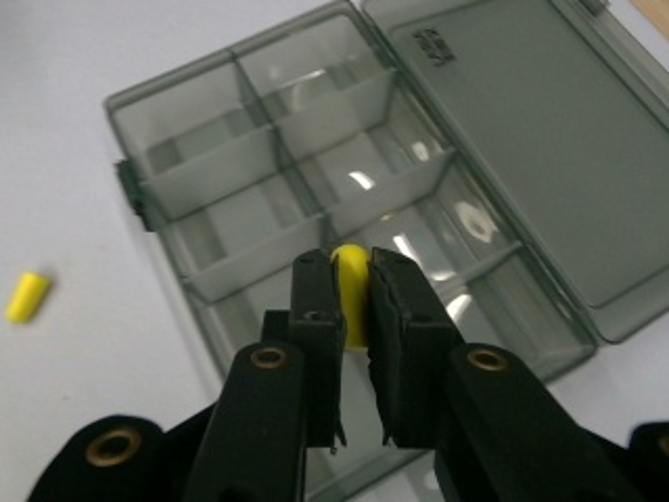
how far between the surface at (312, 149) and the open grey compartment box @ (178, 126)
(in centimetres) Looks like 7.3 cm.
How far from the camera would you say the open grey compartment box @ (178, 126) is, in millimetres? Around 237 mm.
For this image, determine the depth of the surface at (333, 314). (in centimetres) The surface at (333, 314) sits about 7.4 cm away.
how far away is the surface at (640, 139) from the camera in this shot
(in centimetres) It's about 24.3 cm away.
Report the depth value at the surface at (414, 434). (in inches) 2.9 in or so.
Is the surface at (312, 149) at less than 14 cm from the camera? No
